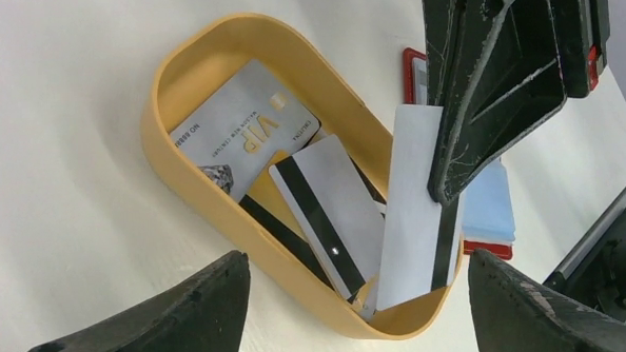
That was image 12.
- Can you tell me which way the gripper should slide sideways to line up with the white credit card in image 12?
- Right.
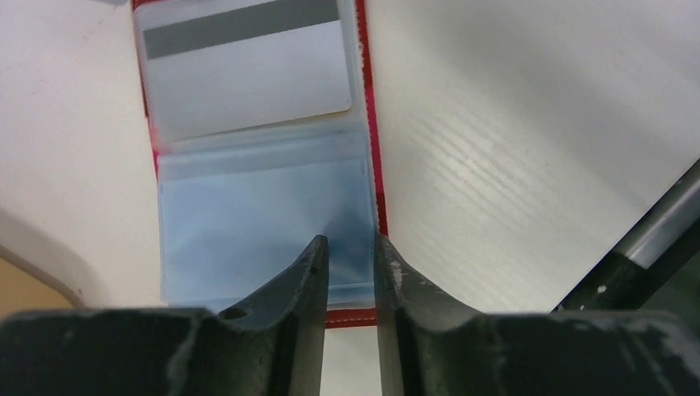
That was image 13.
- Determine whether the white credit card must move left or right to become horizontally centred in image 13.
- Right.
